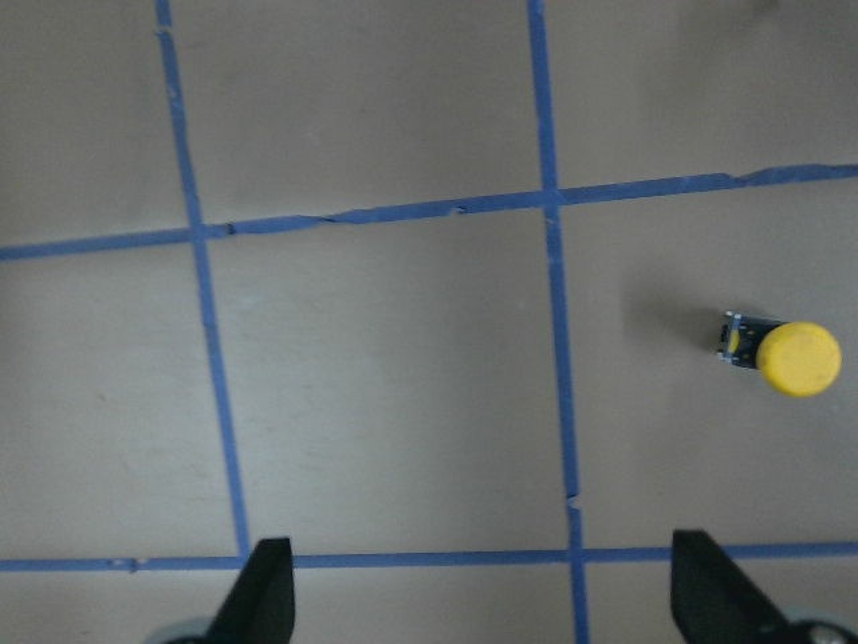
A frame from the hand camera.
Along the approach direction, how far must the gripper still advance to reach the yellow button near (799, 358)?
Answer: Something like 6.2 inches.
sideways + vertical offset from gripper axis to the yellow button near (799, 358)
Answer: 6.8 inches right and 0.9 inches up to line up with the yellow button near (799, 358).
